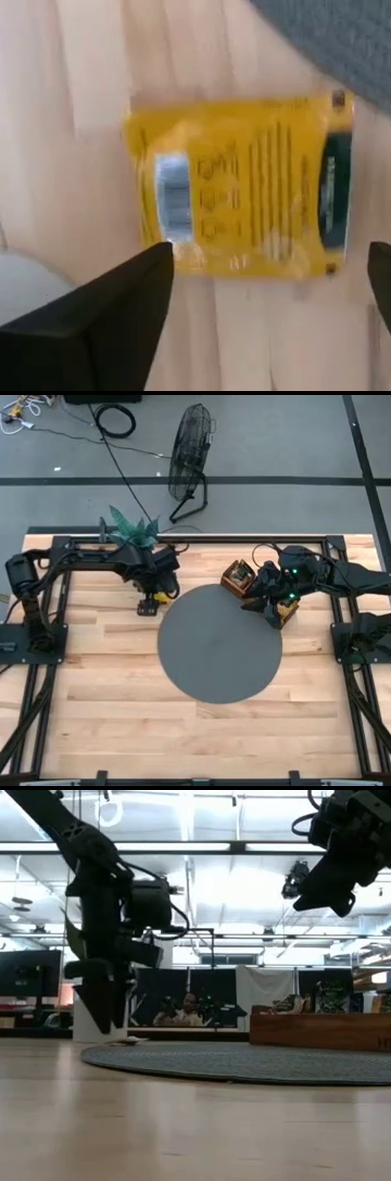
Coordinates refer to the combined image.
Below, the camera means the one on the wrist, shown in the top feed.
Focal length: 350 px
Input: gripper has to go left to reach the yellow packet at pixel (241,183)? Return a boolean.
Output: true
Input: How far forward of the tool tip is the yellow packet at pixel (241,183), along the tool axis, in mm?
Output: roughly 13 mm
